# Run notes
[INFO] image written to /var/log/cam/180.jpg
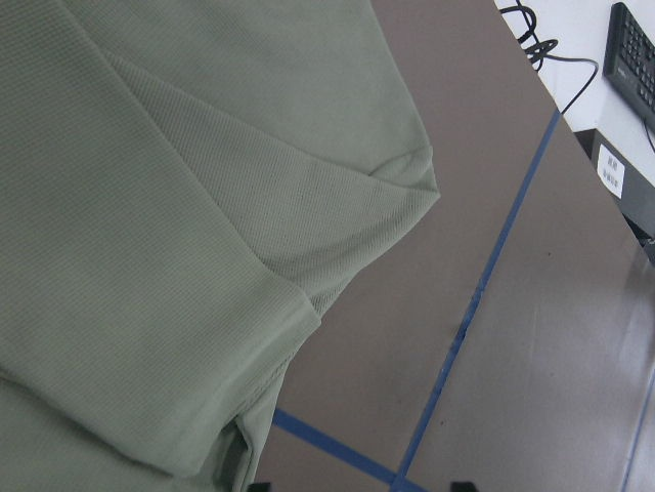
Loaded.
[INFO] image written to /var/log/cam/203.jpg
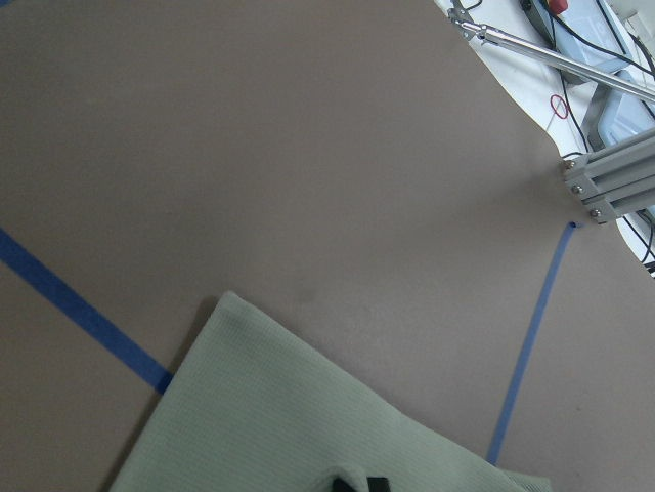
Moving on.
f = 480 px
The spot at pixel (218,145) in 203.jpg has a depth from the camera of 0.282 meters.
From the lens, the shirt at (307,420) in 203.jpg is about 0.257 meters away.
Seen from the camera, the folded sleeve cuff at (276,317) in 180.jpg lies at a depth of 0.277 meters.
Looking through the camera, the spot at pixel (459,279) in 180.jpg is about 0.397 meters away.
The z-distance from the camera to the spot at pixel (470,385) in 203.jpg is 0.334 meters.
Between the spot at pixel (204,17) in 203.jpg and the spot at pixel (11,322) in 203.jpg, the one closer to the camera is the spot at pixel (11,322) in 203.jpg.
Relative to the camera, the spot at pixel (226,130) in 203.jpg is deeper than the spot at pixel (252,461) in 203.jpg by 0.054 meters.
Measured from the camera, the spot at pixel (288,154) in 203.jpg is 0.307 meters away.
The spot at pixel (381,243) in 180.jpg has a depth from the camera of 0.325 meters.
